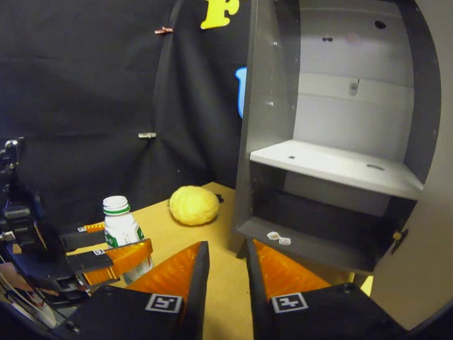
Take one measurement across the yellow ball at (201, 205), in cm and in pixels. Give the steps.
True span ≈ 16.0 cm
Opposite edges: (169, 205), (219, 205)
Apparent span = 219 - 169 = 50 px
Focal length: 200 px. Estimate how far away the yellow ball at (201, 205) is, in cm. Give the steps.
Depth = focal length × true span / apparent span = 200 × 16.0 / 50 = 64.0 cm
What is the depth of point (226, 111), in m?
0.888
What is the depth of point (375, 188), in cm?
25.2
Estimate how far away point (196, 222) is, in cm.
59.1
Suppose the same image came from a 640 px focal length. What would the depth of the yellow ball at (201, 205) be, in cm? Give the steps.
Depth = focal length × true span / apparent span = 640 × 16.0 / 50 = 204.8 cm
